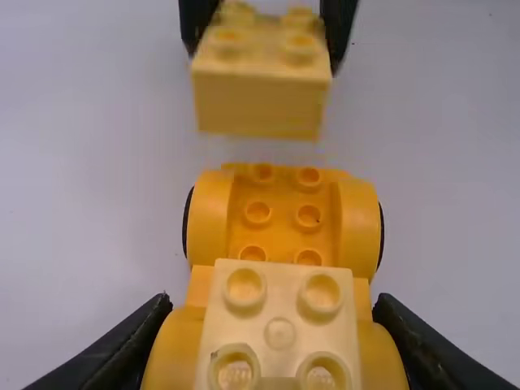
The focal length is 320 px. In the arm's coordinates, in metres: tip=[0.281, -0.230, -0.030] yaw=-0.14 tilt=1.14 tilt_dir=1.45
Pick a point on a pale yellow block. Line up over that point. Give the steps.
Pale yellow block: pixel (280, 313)
Where the gripper would land: (268, 313)
Offset right in the picture ≈ 0.005 m
Offset up in the picture ≈ -0.010 m
Picture right, in the arm's axes = (cos(yaw), sin(yaw)) = (cos(-0.14), sin(-0.14)) = (0.990, -0.140)
Picture up, in the arm's axes = (-sin(yaw), cos(yaw)) = (0.140, 0.990)
Move = offset right × picture right + offset up × picture up = 0.005 × (0.990, -0.140) + (-0.010) × (0.140, 0.990) = (0.004, -0.011) m
New position = tip + move = (0.281, -0.230) + (0.004, -0.011) = (0.285, -0.241) m
Length of the move = √(0.004² + (-0.011)²) = 0.012 m
Lined up before the move (within 0.02 m)? 0.012 < 0.02, so yes
